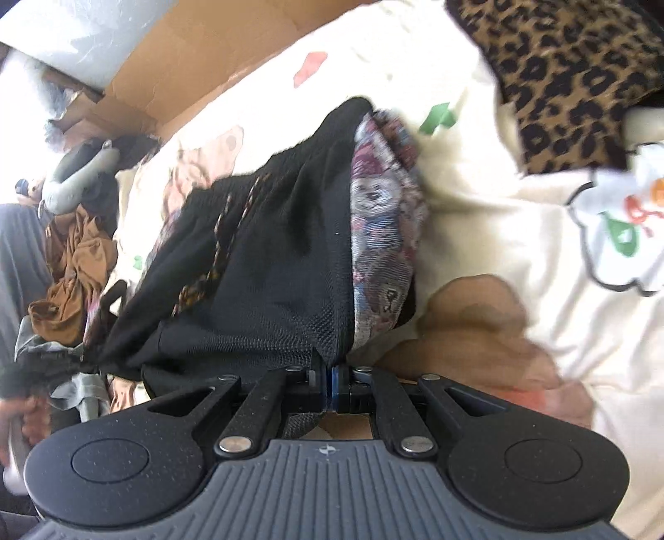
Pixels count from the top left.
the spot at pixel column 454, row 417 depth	6.4 cm
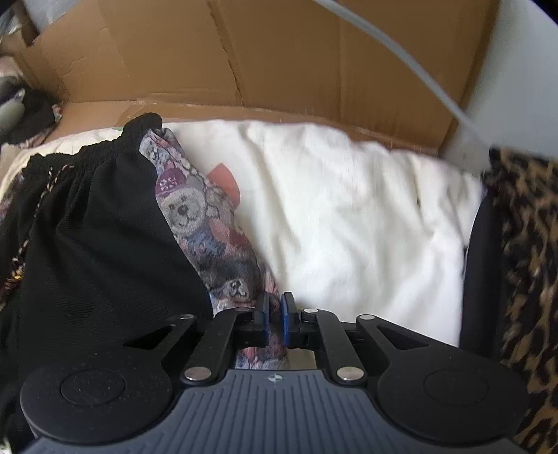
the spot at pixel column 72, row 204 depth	20.5 cm
